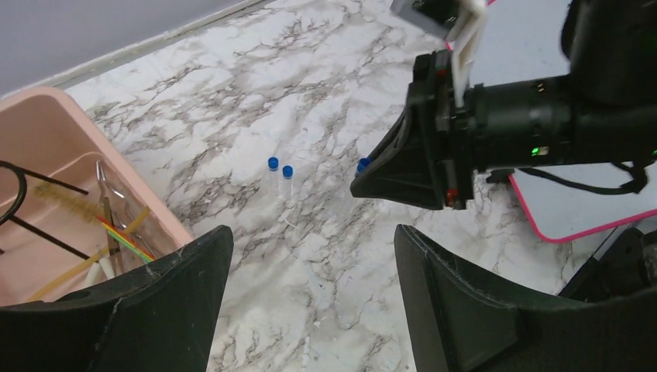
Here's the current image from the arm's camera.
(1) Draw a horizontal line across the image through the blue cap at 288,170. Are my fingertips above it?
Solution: no
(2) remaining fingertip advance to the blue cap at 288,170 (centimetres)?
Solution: 19.6 centimetres
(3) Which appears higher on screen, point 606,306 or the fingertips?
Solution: the fingertips
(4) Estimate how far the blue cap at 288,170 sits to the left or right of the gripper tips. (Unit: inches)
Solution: left: 1.7 inches
